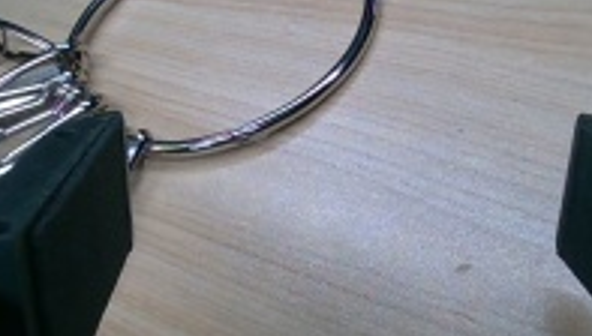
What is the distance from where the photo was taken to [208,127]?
0.159 meters

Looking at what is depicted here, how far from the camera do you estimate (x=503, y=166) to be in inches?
5.22

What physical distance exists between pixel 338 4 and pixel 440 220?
6.9 cm

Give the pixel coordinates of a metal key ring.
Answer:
[256,25]

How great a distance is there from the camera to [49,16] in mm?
203

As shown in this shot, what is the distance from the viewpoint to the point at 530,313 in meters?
0.116

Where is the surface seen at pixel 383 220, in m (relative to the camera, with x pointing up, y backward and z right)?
(-0.010, -0.134, 0.018)

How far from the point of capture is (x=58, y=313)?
0.072 meters

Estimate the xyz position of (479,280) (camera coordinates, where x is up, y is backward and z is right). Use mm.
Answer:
(-21, -122, 34)

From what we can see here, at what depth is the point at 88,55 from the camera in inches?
7.18

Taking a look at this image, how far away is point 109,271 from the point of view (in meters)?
0.091

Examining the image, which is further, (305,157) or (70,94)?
(70,94)

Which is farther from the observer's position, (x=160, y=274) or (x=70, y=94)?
(x=70, y=94)

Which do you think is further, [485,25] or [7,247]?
[485,25]

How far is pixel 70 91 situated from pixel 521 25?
0.114 m

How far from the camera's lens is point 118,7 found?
196 millimetres

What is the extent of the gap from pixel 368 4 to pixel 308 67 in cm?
2.2

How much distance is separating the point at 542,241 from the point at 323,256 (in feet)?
0.137
